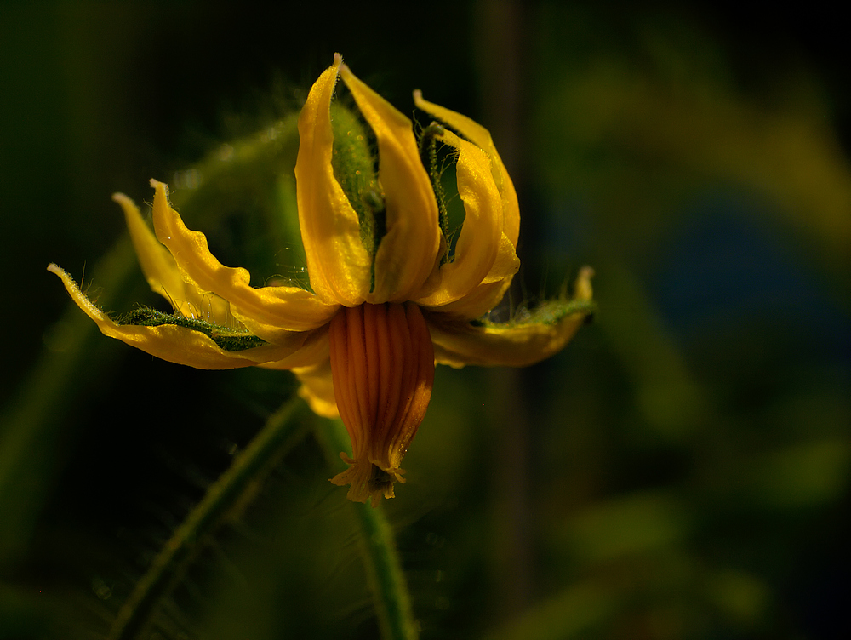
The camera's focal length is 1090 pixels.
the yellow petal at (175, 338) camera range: 2 inches
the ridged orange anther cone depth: 2 inches
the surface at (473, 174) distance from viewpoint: 2 inches
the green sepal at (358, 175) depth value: 2 inches
